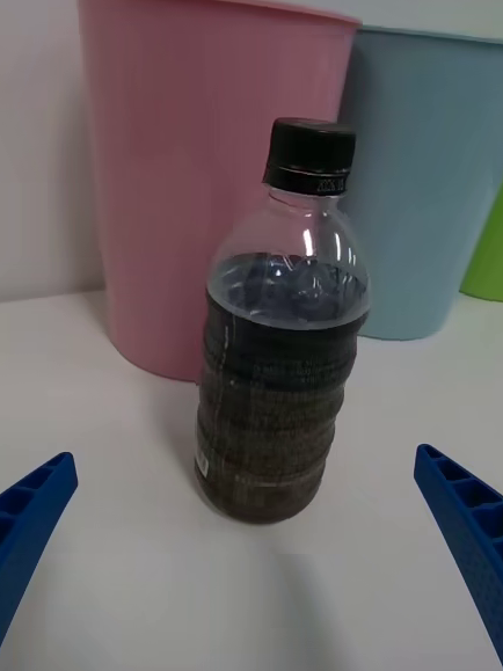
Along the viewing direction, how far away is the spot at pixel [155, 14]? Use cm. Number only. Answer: 20.3
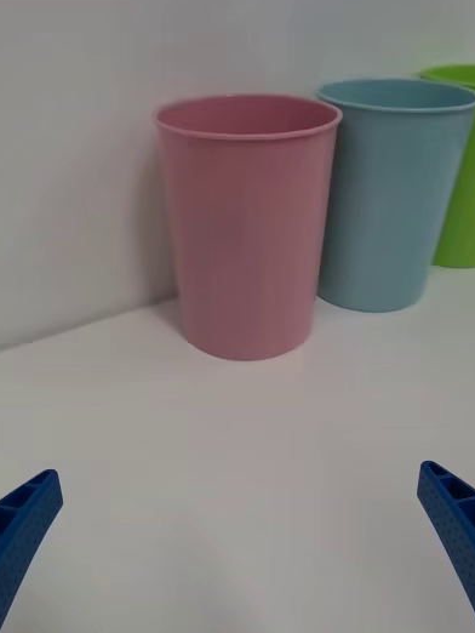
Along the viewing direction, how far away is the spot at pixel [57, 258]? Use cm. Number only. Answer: 50.1
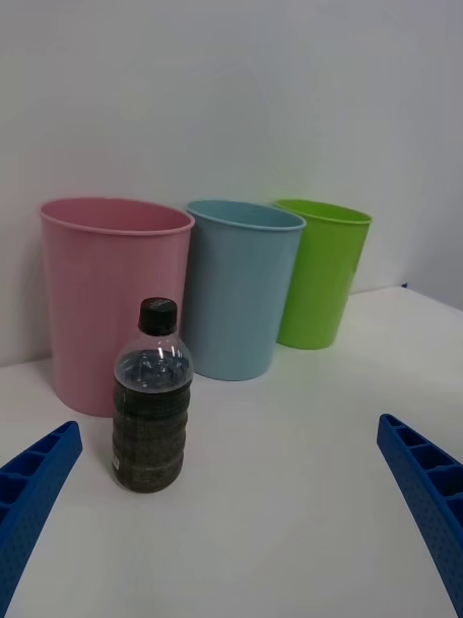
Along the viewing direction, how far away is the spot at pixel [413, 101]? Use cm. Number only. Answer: 77.2
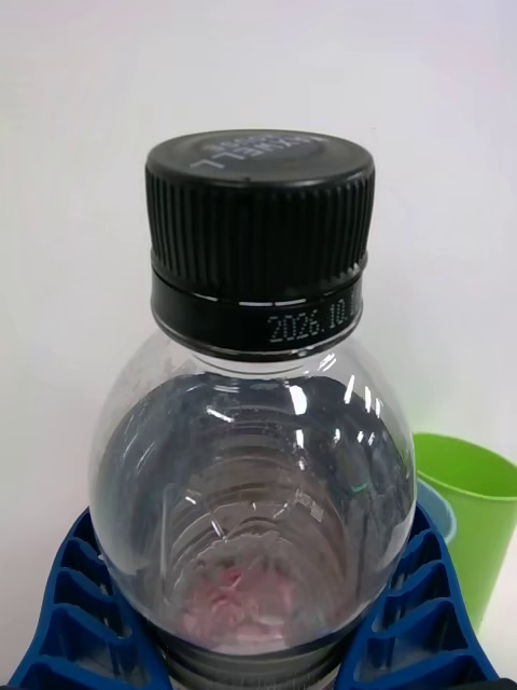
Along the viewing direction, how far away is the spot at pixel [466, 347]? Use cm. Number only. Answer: 59.9
